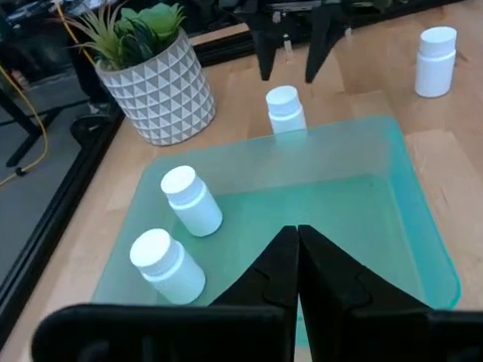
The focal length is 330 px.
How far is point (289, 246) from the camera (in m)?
0.09
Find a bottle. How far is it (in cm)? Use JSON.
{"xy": [436, 55], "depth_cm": 35.8}
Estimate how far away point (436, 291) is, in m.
0.23
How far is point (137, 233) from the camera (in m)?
0.30
